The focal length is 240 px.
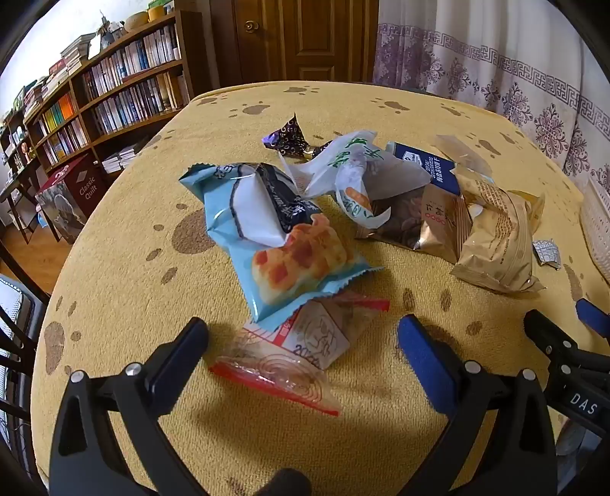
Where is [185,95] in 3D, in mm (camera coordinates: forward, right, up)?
(826, -560, 741)

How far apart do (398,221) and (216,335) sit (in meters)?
0.122

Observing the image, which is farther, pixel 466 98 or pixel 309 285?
pixel 466 98

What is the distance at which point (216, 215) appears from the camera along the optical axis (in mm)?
107

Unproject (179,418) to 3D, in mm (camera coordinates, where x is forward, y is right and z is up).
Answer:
(81, -60, -81)

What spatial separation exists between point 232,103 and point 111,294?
342 millimetres

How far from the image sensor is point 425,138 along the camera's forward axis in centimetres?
23.6

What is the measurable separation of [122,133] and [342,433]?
1.514 metres

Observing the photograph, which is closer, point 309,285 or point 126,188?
point 309,285

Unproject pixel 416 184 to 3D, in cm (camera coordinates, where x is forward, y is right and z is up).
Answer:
(14.6, 7.9, 4.7)

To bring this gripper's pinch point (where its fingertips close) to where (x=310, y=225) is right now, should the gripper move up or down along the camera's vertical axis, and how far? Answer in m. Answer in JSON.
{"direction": "up", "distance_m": 0.046}

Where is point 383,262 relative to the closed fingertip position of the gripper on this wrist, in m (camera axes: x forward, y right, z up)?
(0.003, 0.048, 0.028)

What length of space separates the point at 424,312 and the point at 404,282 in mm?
21

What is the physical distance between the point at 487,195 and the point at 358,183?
0.301 feet

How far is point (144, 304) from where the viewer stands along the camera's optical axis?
118 mm

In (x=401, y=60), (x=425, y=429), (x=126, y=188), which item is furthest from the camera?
(x=401, y=60)

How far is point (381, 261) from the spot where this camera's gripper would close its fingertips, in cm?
5.6

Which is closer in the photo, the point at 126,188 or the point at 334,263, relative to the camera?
the point at 334,263

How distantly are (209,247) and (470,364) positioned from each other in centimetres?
15.2

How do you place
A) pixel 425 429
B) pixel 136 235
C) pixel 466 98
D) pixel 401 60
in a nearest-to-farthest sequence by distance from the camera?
pixel 425 429 < pixel 136 235 < pixel 466 98 < pixel 401 60

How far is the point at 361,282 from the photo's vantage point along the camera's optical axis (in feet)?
0.415

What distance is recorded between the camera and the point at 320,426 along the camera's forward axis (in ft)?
0.272

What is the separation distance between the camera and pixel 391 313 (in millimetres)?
115

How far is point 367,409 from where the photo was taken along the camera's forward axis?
8.7cm

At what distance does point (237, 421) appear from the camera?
84 millimetres

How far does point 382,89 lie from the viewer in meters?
0.364

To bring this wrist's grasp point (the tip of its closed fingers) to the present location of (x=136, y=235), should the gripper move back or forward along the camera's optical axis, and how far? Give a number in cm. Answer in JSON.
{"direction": "forward", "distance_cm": 2.2}
